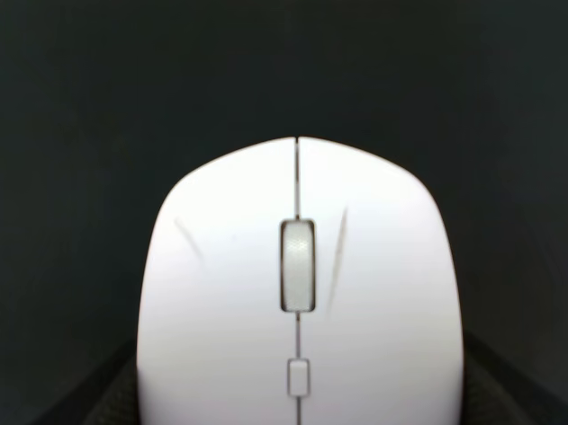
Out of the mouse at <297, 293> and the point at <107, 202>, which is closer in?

The mouse at <297, 293>.

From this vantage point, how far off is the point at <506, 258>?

0.133 meters.

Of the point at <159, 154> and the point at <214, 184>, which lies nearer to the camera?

The point at <214, 184>.

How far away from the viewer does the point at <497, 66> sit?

0.126 meters.

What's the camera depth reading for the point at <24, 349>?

0.128 meters.

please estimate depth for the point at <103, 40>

0.119 meters.

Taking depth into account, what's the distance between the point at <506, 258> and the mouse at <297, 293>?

0.067 meters.

